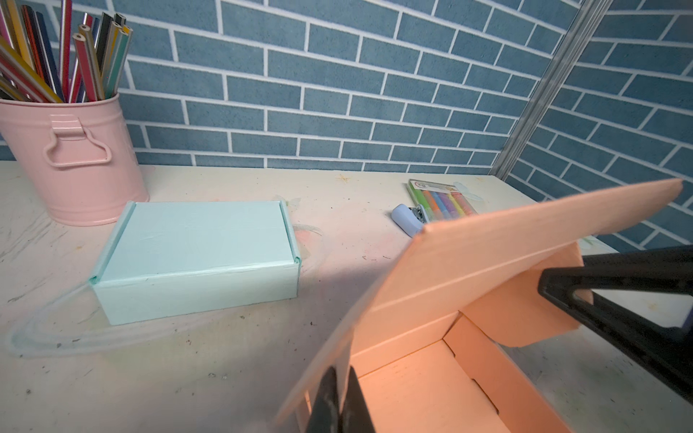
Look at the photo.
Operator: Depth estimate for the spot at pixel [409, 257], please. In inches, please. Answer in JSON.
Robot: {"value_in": 2.5}
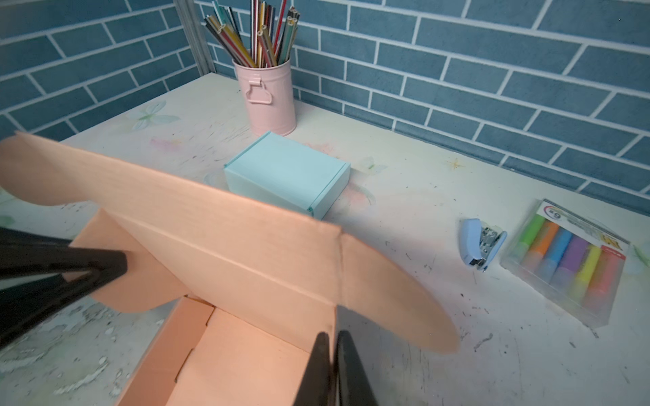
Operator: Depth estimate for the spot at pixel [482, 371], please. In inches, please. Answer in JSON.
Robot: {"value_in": 8.7}
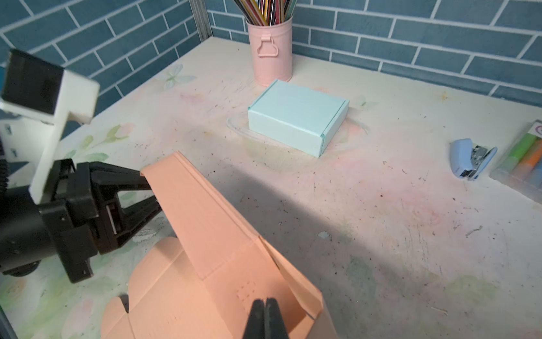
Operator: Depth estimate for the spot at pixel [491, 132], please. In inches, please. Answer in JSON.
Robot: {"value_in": 15.3}
